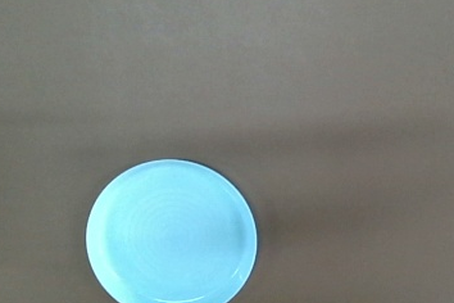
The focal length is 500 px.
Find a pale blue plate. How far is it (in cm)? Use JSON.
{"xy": [172, 226], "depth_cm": 55.7}
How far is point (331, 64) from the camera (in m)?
0.532
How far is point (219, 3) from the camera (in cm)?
51.3
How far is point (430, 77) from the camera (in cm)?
54.1
